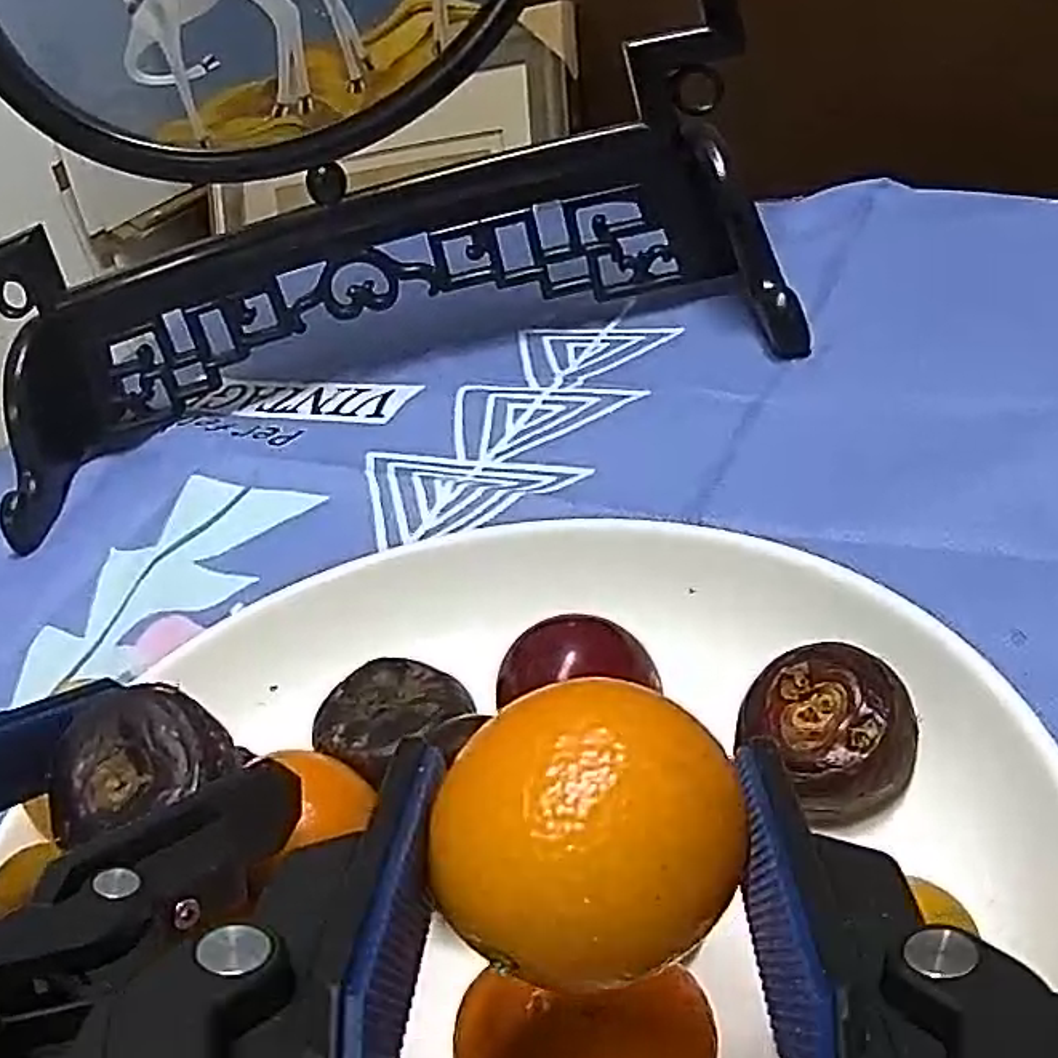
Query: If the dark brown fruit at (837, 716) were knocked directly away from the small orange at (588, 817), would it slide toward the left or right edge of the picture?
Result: right
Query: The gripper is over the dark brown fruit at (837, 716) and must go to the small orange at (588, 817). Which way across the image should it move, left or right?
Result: left
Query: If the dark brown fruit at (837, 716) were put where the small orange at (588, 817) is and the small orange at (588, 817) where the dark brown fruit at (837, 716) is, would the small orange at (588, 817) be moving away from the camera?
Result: yes
